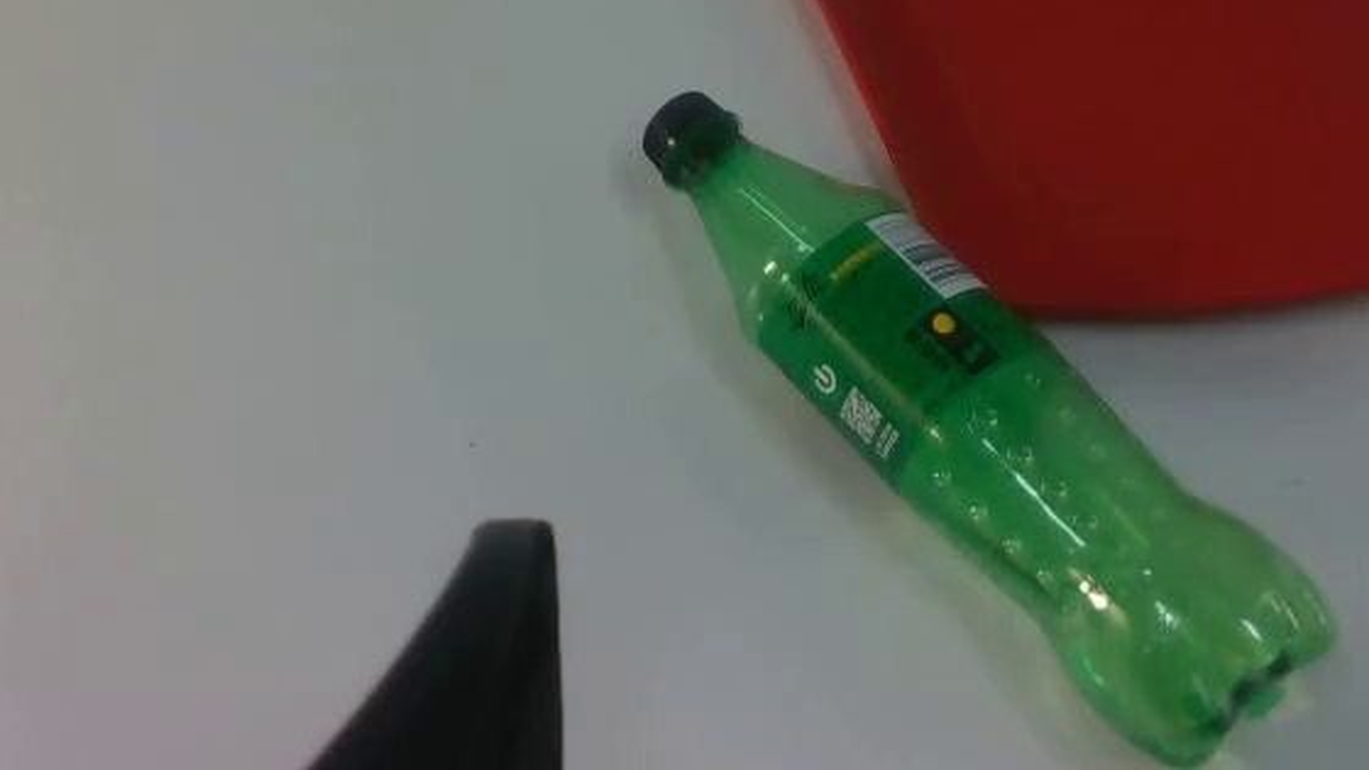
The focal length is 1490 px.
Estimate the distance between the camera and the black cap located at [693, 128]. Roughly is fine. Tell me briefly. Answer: I'd estimate 19 in.
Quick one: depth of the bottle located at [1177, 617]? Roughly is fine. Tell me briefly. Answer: Close to 14 in.
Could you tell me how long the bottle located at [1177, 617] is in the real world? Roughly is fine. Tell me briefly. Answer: Maybe 9 in.
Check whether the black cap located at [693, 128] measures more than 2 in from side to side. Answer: no
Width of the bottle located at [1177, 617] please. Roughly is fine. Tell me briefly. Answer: Maybe 2 in.
